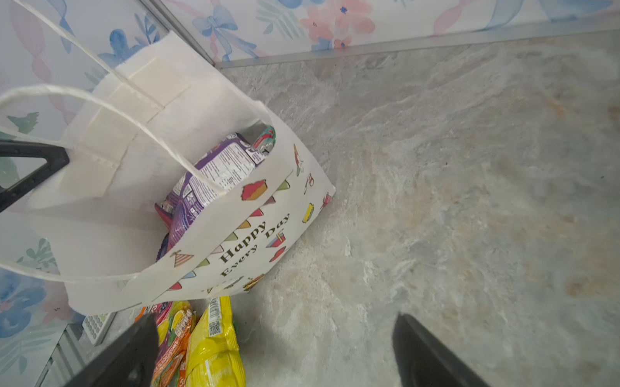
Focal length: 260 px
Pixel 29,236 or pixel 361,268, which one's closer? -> pixel 361,268
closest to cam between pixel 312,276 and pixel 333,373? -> pixel 333,373
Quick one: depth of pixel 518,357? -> 27.3 cm
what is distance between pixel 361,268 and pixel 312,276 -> 6.9 cm
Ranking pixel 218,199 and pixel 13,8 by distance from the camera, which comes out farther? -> pixel 13,8
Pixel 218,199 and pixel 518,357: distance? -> 30.5 cm
